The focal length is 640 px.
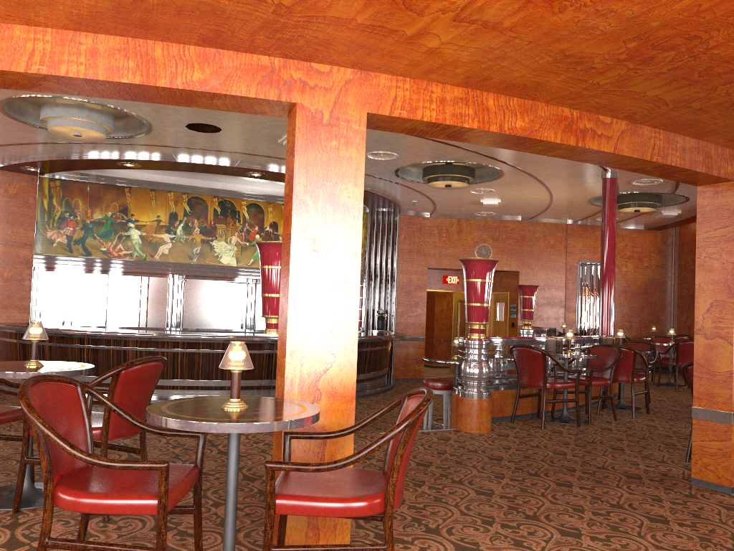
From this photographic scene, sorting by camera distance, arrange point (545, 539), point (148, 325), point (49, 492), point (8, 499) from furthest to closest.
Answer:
point (148, 325)
point (8, 499)
point (545, 539)
point (49, 492)

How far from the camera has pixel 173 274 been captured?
466 inches

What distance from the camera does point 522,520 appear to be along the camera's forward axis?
3.45 m

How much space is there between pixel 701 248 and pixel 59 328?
8442mm

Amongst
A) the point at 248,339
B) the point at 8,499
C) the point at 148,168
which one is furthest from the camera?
the point at 148,168

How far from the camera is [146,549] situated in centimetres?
214

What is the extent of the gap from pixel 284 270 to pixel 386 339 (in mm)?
8896

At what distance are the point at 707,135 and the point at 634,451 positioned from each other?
2749 mm

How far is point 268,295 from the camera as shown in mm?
5165

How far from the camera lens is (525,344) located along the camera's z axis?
634 cm

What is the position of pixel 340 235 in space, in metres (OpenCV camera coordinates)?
(-0.13, -0.23, 2.99)

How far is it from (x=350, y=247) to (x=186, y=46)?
3.79 ft

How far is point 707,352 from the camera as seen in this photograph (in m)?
4.30

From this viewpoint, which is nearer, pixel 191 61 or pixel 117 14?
pixel 117 14

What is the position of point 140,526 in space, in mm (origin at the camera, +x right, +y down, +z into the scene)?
(-1114, 1190, 3121)

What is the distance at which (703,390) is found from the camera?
170 inches

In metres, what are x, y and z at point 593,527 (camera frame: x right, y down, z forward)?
(1.20, 1.29, 3.38)

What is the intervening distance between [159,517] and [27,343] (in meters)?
8.69

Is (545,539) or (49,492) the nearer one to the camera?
(49,492)

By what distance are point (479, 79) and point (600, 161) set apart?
1154mm

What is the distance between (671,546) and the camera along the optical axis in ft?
10.3

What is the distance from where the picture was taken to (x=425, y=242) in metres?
13.9

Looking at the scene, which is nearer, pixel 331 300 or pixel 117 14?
pixel 117 14
